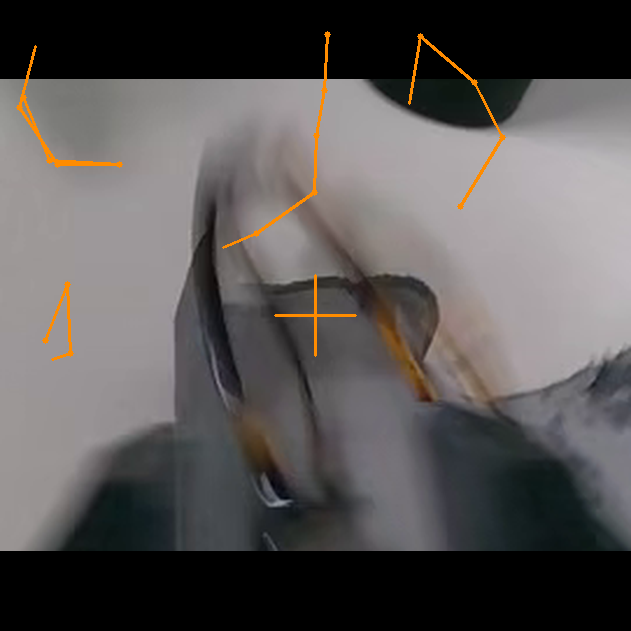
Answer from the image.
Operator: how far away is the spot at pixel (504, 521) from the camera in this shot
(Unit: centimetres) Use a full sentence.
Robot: The z-distance from the camera to the spot at pixel (504, 521) is 7.9 centimetres.
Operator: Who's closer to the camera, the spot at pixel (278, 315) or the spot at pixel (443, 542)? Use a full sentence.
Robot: Of the spot at pixel (278, 315) and the spot at pixel (443, 542), the lower depth value goes to the spot at pixel (443, 542).
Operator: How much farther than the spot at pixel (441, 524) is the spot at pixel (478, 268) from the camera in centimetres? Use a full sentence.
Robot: In this image, the spot at pixel (478, 268) is behind the spot at pixel (441, 524) by roughly 17.0 centimetres.
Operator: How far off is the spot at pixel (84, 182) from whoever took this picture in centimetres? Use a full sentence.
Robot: In this image, the depth of the spot at pixel (84, 182) is roughly 24.0 centimetres.
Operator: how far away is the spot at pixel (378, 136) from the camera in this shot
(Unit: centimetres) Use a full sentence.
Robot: From the lens, the spot at pixel (378, 136) is about 30.8 centimetres away.
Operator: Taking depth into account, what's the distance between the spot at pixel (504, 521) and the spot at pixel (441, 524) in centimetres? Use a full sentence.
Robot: The 3D distance between the spot at pixel (504, 521) and the spot at pixel (441, 524) comes to 1.3 centimetres.
